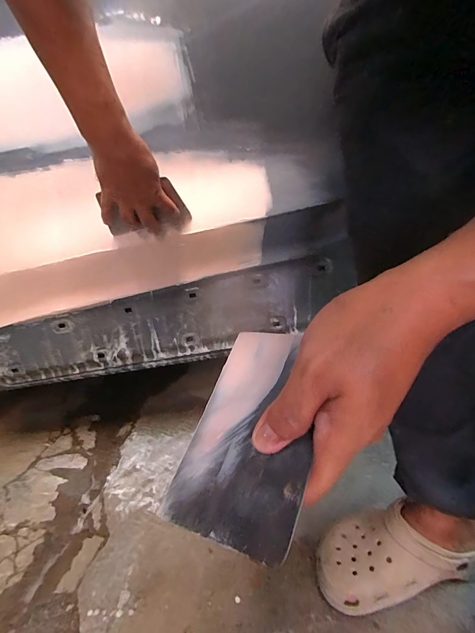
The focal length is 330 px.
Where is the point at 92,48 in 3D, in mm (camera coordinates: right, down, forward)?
(-154, -286, 347)

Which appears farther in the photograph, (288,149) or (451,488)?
(288,149)

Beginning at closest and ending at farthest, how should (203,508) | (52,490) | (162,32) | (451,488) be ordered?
(203,508) < (451,488) < (162,32) < (52,490)

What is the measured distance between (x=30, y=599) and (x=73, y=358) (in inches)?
16.02

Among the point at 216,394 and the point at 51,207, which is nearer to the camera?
the point at 216,394

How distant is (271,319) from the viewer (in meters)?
0.709

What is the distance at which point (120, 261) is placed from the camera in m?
0.603

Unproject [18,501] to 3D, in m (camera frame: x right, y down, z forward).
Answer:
(-0.486, 0.410, 0.724)

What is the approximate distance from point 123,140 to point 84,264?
0.274 metres

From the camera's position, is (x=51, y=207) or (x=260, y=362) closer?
(x=260, y=362)

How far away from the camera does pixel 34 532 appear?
2.123 ft

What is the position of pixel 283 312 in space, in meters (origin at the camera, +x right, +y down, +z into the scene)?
(0.099, -0.009, 0.702)

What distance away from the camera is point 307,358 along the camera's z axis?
0.170 m

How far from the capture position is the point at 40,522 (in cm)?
66.9

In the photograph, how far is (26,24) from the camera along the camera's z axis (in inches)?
12.71

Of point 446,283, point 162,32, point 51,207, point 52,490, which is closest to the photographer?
point 446,283

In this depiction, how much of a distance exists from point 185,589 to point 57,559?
0.262 m

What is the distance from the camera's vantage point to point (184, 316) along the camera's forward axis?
696mm

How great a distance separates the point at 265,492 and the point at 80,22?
0.458m

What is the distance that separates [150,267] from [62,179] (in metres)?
0.204

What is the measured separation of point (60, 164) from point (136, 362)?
1.319 ft

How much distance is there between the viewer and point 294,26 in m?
0.614

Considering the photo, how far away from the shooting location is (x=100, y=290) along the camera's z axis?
624 mm
